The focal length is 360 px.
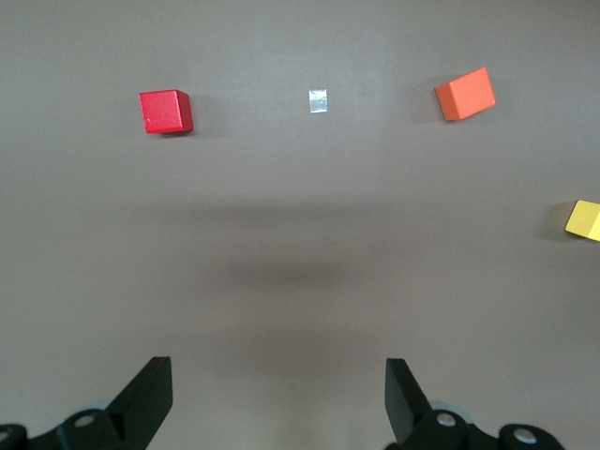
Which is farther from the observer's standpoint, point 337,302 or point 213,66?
point 337,302

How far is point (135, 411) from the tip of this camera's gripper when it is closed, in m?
0.065

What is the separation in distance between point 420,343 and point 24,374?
65.3cm

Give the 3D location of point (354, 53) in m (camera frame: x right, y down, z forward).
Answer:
(0.070, -0.238, 0.491)

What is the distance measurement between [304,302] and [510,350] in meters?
0.361

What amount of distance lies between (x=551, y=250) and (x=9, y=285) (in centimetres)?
84.5

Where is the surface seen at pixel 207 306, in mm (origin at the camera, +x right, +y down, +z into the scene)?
(-150, 121, 572)

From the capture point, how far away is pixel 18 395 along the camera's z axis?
601mm

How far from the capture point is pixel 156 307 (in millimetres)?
570

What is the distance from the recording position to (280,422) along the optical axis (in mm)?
630

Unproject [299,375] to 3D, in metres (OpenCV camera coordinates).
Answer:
(-0.006, 0.245, 0.608)

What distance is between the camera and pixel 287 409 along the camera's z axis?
0.624 meters

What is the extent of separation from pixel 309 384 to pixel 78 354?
383 millimetres

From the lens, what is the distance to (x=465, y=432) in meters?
0.099

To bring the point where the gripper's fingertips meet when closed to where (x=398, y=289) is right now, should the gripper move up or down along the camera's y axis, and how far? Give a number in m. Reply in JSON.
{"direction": "down", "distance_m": 0.033}

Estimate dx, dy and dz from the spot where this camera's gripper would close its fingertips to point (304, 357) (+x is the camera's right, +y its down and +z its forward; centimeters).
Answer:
(1.2, 15.0, 43.5)

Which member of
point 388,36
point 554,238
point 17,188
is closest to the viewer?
point 388,36

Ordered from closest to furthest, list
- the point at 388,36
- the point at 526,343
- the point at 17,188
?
the point at 388,36 → the point at 17,188 → the point at 526,343

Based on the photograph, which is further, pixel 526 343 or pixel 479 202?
pixel 526 343

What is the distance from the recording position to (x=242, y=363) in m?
0.599

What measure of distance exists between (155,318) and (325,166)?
0.358 metres

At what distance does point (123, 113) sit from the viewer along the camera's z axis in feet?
1.642

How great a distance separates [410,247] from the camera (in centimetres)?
55.9

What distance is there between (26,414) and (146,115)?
0.552 m

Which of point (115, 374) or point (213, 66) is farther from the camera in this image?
point (115, 374)

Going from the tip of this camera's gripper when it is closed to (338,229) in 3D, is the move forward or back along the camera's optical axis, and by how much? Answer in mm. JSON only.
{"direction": "forward", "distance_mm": 384}

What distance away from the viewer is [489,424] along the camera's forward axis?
2.110 ft
